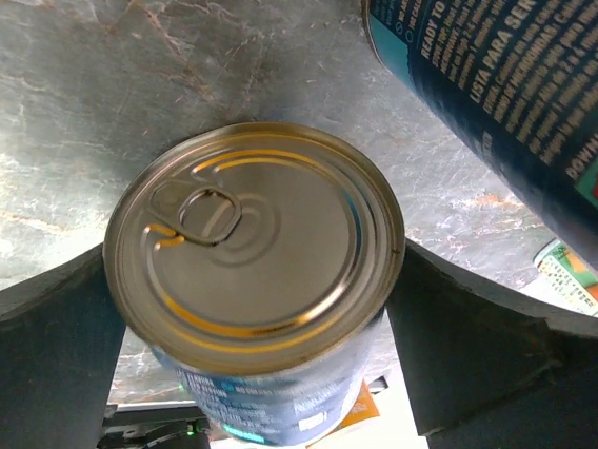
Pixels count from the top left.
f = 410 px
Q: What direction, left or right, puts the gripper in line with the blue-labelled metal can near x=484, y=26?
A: Right.
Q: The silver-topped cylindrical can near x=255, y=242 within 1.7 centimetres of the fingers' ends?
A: No.
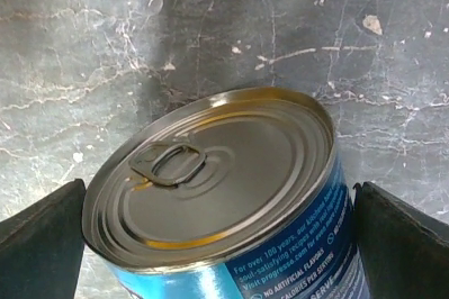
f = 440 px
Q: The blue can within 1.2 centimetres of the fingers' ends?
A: No.
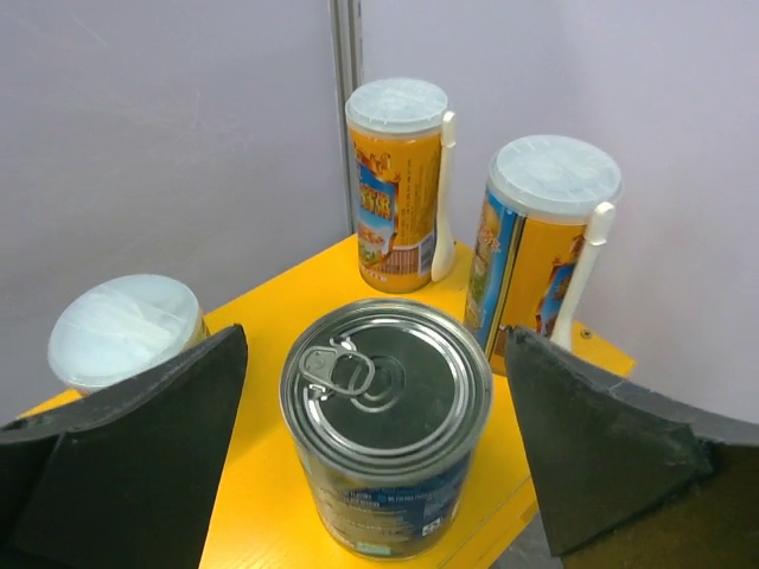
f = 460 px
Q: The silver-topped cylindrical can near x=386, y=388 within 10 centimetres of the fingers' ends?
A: Yes.
